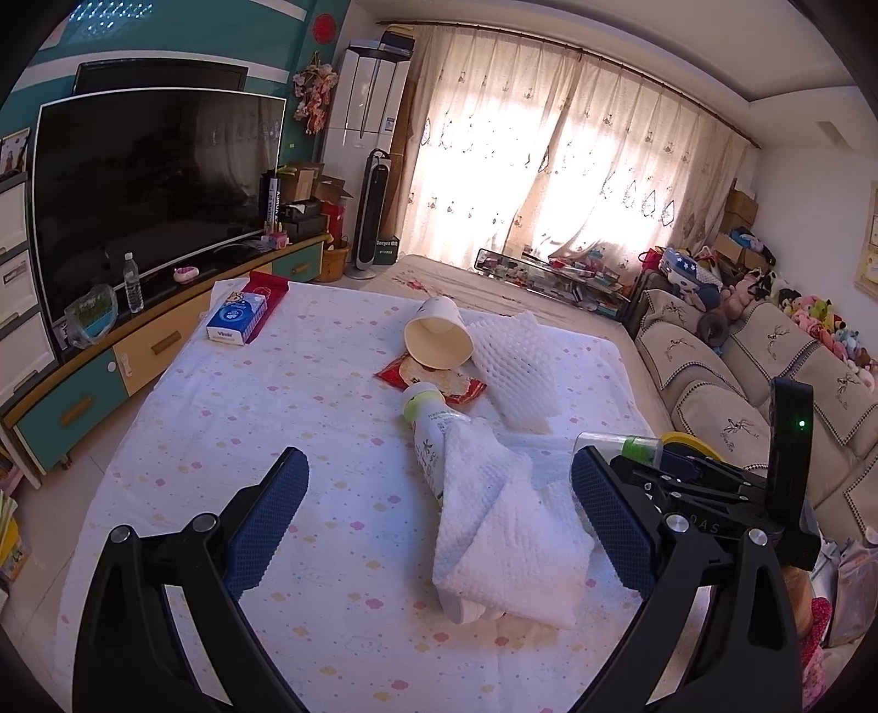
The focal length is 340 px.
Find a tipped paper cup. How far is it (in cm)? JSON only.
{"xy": [439, 340], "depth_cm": 38.2}
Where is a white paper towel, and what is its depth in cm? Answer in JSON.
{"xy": [505, 532], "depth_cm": 18.1}
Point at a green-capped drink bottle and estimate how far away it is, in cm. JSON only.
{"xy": [431, 433], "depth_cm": 25.6}
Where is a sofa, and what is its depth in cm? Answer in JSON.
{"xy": [712, 384], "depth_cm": 119.8}
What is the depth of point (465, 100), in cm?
216.0
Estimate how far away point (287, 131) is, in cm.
174.8
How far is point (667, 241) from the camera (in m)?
2.29
